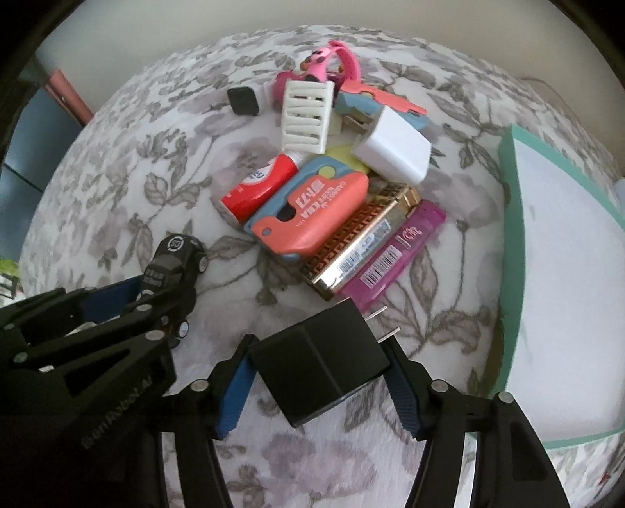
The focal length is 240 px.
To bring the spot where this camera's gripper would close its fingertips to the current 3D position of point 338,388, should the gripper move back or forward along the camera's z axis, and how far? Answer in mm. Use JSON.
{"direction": "back", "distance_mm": 41}

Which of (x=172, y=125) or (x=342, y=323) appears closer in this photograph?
(x=342, y=323)

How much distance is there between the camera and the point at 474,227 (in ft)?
0.44

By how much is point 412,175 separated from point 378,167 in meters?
0.02

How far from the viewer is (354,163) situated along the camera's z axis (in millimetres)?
136

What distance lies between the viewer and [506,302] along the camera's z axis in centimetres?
10.8

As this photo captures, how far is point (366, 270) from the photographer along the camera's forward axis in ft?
0.41

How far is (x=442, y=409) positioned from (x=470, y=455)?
0.312 ft

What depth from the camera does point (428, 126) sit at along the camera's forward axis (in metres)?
0.16

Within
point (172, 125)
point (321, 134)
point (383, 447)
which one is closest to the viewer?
point (383, 447)

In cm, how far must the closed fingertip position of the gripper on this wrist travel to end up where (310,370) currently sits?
3.9

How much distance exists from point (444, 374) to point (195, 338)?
150 millimetres

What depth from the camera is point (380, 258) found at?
12.4 cm

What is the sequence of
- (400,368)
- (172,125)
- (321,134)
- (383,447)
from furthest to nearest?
(172,125) > (321,134) > (383,447) > (400,368)

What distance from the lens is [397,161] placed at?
121 mm

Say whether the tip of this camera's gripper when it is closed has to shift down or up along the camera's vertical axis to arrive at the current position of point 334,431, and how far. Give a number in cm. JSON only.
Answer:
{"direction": "down", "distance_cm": 4.9}

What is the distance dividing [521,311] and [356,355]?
8.9 cm

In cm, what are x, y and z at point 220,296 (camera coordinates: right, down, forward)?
(-5.9, 1.3, 14.0)

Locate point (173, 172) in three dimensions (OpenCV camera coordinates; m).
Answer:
(-0.131, -0.094, 0.178)

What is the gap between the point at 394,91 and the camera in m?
0.17

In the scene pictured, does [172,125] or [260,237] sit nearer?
[260,237]

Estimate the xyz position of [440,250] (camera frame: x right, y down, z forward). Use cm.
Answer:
(7.5, -1.5, 13.2)

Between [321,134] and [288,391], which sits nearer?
[288,391]

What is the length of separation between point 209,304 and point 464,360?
0.16 metres

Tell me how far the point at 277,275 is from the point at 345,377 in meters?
0.07

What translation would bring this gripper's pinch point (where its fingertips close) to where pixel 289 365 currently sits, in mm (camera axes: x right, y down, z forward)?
(-12, 0, -38)

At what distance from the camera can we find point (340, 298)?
0.12m
